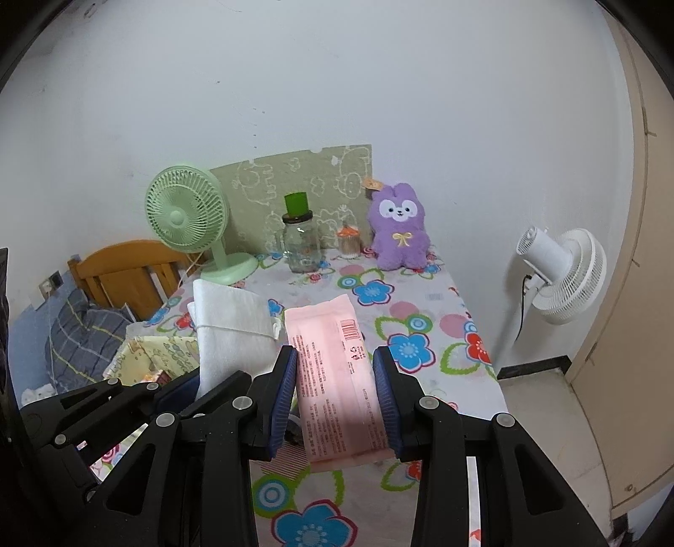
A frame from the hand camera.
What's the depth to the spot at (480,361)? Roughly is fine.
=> 13 inches
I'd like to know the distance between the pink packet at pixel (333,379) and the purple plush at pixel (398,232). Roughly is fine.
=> 20 inches
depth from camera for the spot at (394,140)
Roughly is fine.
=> 22 inches
